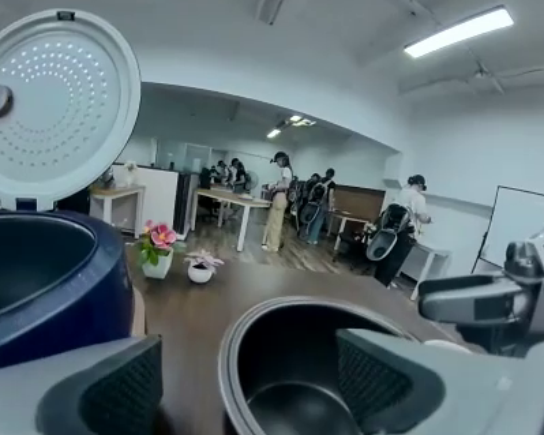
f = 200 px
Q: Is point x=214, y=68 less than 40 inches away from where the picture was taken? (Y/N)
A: N
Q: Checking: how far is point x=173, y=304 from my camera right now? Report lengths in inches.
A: 14.9 inches
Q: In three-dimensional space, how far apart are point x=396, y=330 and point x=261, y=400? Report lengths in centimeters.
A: 20.0 centimeters
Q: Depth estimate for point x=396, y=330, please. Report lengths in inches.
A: 6.2 inches
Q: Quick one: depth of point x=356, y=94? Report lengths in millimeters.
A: 2930 millimeters
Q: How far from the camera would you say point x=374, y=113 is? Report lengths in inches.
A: 120.7 inches
